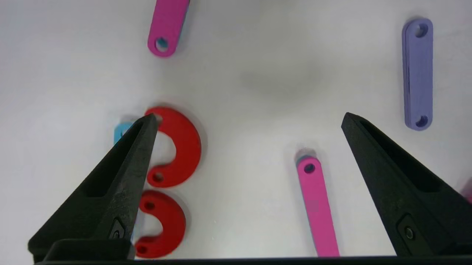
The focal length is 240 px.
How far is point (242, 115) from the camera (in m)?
0.20
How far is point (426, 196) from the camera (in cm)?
7.2
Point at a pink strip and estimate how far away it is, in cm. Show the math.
Location: (312, 179)
Endpoints: (306, 210), (329, 205)
Size in the image = sqrt((329 - 306)^2 + (210 - 205)^2) = 24 px
True size: about 2.1 cm
Depth = focal length * true size / size in the image = 240 * 2.1 / 24 = 21.0 cm
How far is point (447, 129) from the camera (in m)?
0.20
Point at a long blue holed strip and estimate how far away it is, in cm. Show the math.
Location: (417, 33)
Endpoints: (417, 19), (417, 130)
Size in the image = 130 - 19 = 111 px
True size: about 8.7 cm
Depth = focal length * true size / size in the image = 240 * 8.7 / 111 = 18.8 cm
